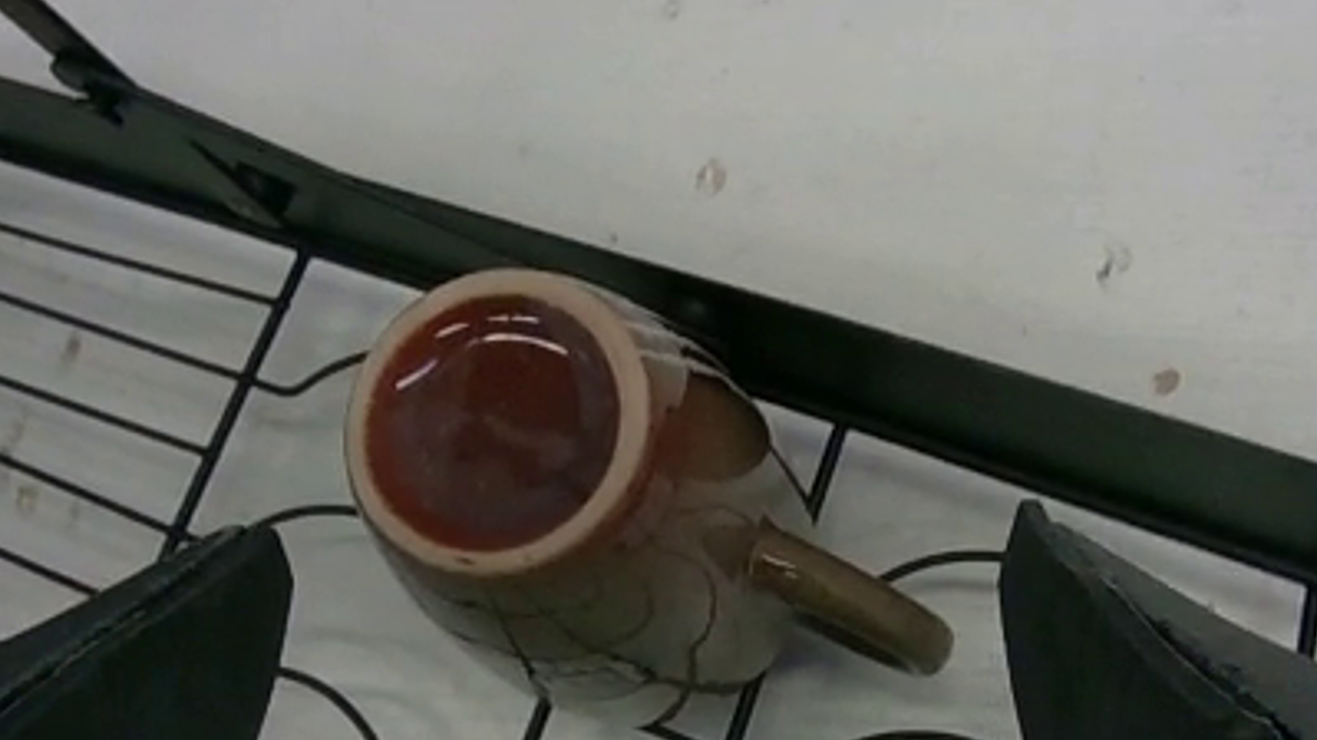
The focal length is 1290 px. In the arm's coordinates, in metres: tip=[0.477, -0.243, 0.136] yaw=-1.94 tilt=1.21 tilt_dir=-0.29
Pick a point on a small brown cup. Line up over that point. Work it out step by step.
Small brown cup: at (566, 477)
Spot straight below the gripper: (751, 727)
Gap right in the picture ≈ -0.010 m
Gap up in the picture ≈ 0.020 m
Picture right, in the arm's axes = (cos(yaw), sin(yaw)) = (cos(-1.94), sin(-1.94)) = (-0.361, -0.933)
Picture up, in the arm's axes = (-sin(yaw), cos(yaw)) = (0.933, -0.361)
Move = gap right × picture right + gap up × picture up = -0.010 × (-0.361, -0.933) + 0.020 × (0.933, -0.361) = (0.022, 0.002) m
Goal = tip + move = (0.477, -0.243) + (0.022, 0.002) = (0.499, -0.241) m
Distance to move = √(0.022² + 0.002²) = 0.022 m
Lined up before the move (within 0.02 m)? 0.022 ≥ 0.02, so no
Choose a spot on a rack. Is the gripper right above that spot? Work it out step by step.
Rack: at (1117, 447)
Spot straight below the gripper: (751, 727)
Gap right in the picture ≈ 0.066 m
Gap up in the picture ≈ 0.038 m
Picture right, in the arm's axes = (cos(yaw), sin(yaw)) = (cos(-1.94), sin(-1.94)) = (-0.361, -0.933)
Picture up, in the arm's axes = (-sin(yaw), cos(yaw)) = (0.933, -0.361)
Move = gap right × picture right + gap up × picture up = 0.066 × (-0.361, -0.933) + 0.038 × (0.933, -0.361) = (0.012, -0.075) m
Goal = tip + move = (0.477, -0.243) + (0.012, -0.075) = (0.489, -0.318) m
Distance to move = √(0.012² + (-0.075)²) = 0.076 m
Lined up (within 0.02 m)? 0.076 ≥ 0.02, so no
